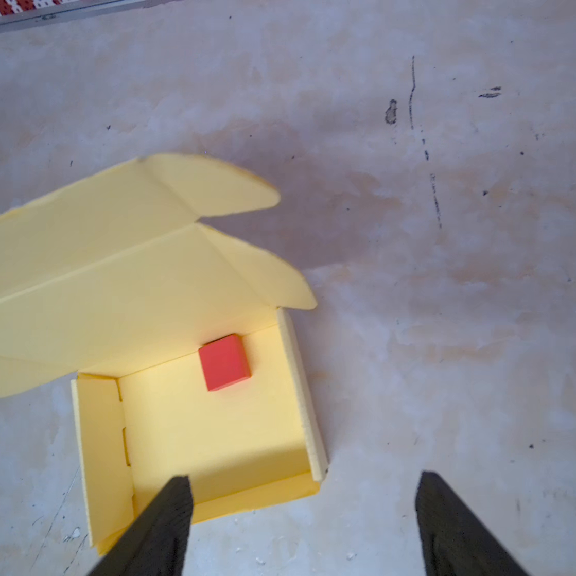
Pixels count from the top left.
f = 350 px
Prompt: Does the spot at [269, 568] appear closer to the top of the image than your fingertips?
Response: No.

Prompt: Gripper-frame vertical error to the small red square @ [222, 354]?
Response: Shift 2.2 inches down.

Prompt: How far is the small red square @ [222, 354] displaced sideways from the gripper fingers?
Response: Maybe 2.0 inches to the left.

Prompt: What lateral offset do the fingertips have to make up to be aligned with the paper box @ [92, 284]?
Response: Probably 3.4 inches to the left.

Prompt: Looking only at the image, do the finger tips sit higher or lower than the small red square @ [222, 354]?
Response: In the image, the finger tips appear lower than the small red square @ [222, 354].

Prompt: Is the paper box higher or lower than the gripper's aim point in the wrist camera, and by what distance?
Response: 1.1 inches up.

